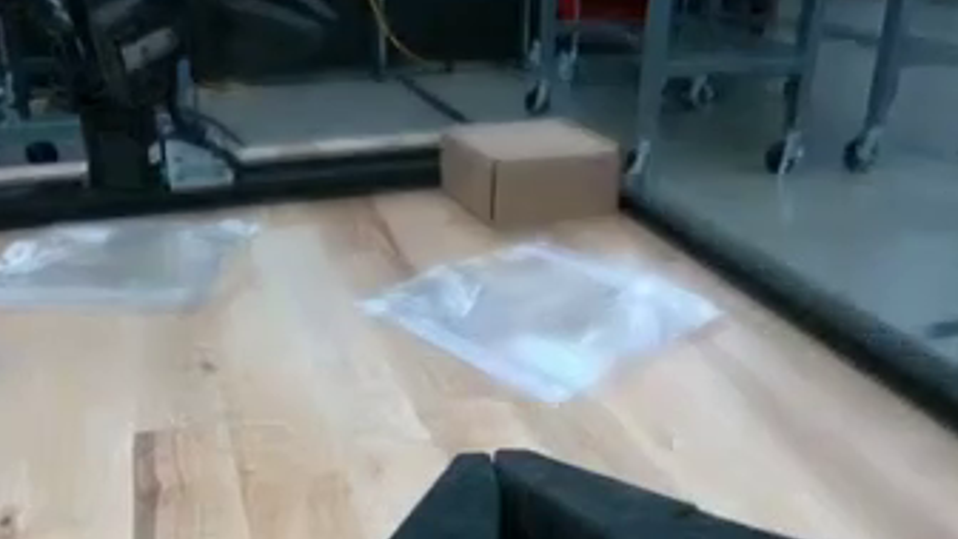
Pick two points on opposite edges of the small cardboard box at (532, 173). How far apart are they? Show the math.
Real span ~ 13.7 cm
Edges: (443, 181), (619, 167)
Span in pixels = sqrt((619 - 443)**2 + (181 - 167)**2) = 177 px
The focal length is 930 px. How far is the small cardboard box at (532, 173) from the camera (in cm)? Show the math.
Depth = focal length * real span / span in pixels = 930 * 13.7 / 177 = 72.0 cm
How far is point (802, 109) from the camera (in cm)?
339.1
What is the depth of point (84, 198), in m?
0.70
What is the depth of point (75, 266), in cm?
61.8
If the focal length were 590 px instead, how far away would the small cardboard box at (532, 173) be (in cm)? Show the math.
Depth = focal length * real span / span in pixels = 590 * 13.7 / 177 = 45.7 cm
